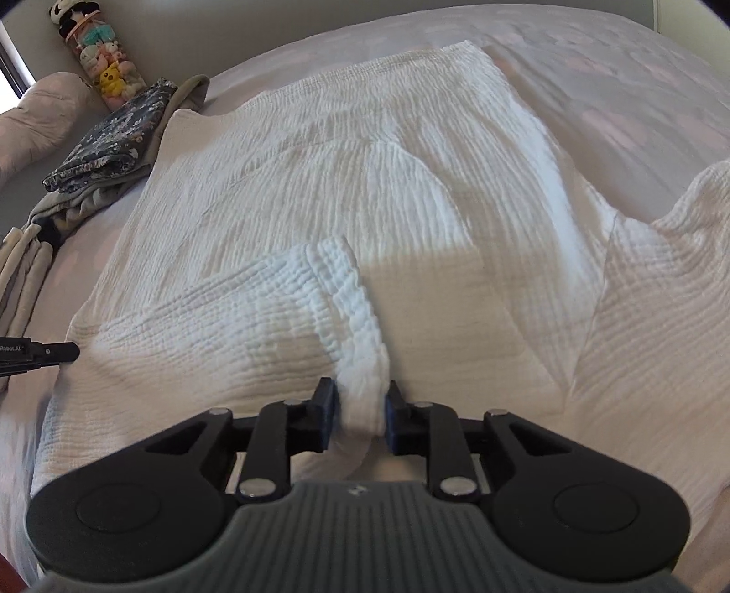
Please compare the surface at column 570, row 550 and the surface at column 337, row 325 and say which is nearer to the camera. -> the surface at column 570, row 550
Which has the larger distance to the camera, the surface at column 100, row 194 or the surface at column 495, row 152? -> the surface at column 100, row 194
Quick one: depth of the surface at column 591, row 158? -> 21.2 cm
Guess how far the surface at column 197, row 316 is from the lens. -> 19.0 cm
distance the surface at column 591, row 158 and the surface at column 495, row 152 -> 8.5 cm
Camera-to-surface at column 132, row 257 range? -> 31.2 cm
